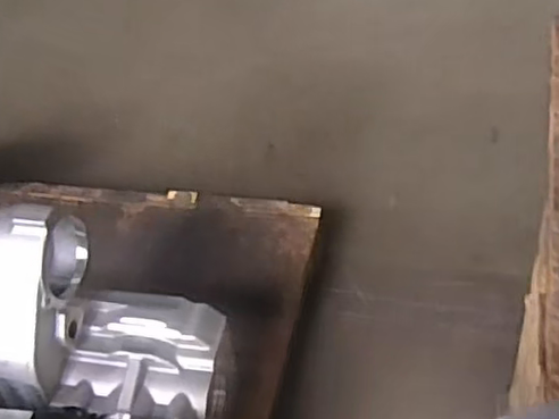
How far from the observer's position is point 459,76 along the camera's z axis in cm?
173.9

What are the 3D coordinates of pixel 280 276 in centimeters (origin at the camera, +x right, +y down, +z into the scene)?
(0.1, 10.8, 116.0)

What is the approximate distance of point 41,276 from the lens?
2.696 ft

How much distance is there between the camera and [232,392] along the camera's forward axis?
99.0cm

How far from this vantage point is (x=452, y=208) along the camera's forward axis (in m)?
1.326

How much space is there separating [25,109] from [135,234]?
28.11 inches

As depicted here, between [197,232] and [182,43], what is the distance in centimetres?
86.3

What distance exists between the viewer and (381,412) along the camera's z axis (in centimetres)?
113.0

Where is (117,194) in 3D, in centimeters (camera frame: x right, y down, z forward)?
(-31.4, -2.9, 138.9)

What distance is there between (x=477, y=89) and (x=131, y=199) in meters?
0.860

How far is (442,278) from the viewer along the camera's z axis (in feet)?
4.120

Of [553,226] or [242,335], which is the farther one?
[242,335]

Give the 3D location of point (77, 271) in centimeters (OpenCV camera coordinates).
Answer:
(-25.8, 8.0, 91.7)

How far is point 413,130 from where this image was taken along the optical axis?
1.626 meters

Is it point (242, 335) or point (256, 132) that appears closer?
point (242, 335)

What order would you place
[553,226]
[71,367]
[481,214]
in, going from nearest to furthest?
[553,226] < [71,367] < [481,214]

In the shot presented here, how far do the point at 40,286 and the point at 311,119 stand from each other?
96.2 cm

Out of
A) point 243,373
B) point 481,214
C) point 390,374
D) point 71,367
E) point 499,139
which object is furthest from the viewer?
point 499,139

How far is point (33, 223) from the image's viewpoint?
82.4 centimetres

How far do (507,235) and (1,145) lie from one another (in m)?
1.130

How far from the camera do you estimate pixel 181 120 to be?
1.722 meters

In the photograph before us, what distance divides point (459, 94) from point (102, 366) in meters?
1.129

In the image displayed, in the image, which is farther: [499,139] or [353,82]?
[353,82]
